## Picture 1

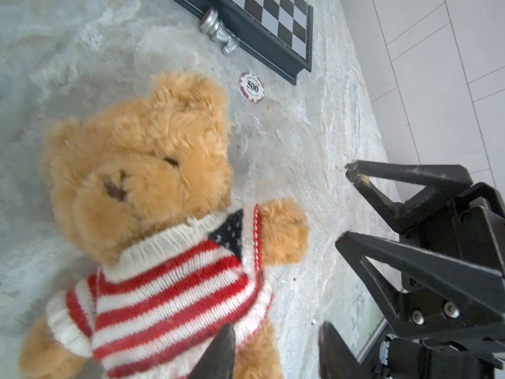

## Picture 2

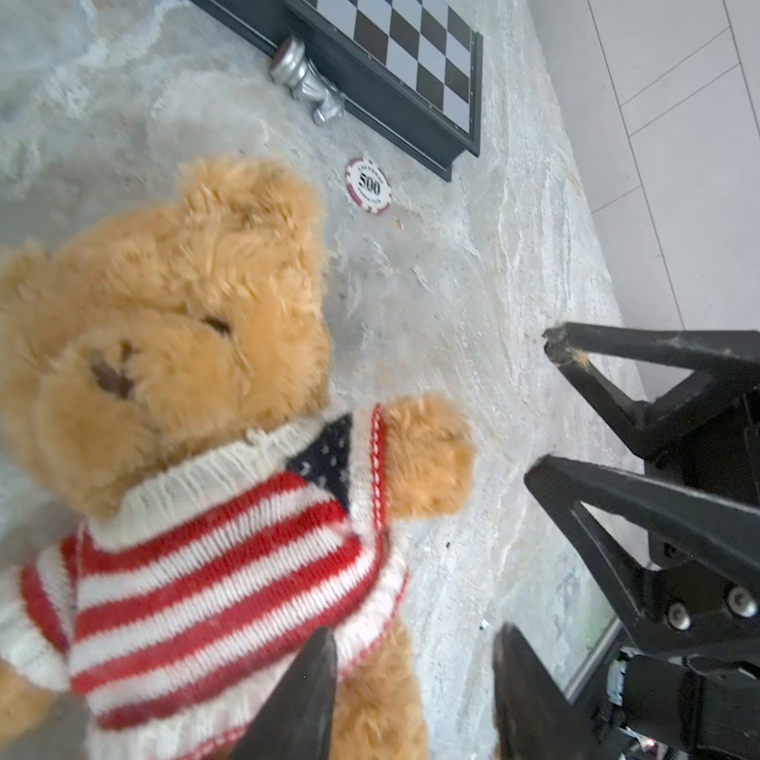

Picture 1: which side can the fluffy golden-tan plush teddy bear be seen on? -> left
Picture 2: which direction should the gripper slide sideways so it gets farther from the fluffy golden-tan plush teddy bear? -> right
